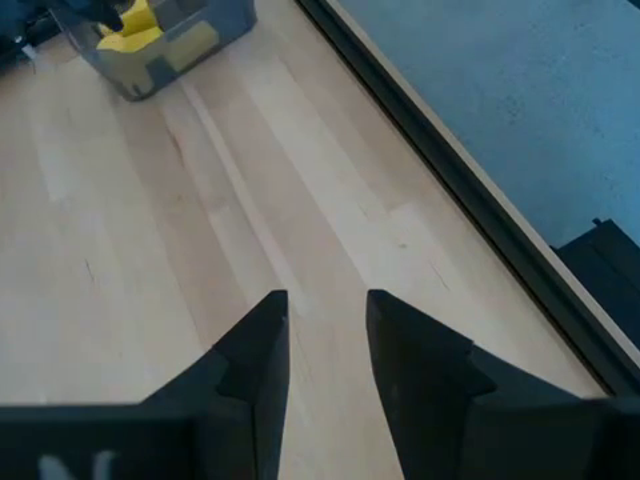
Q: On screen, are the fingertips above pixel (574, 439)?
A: Yes.
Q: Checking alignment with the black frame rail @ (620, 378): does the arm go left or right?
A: Should be right.
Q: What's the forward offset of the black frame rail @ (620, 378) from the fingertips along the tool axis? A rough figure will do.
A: Approx. 0.14 m.
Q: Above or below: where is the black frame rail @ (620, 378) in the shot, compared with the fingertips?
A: In the shot, the black frame rail @ (620, 378) is below the fingertips.
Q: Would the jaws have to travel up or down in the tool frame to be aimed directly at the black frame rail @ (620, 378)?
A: Go down.
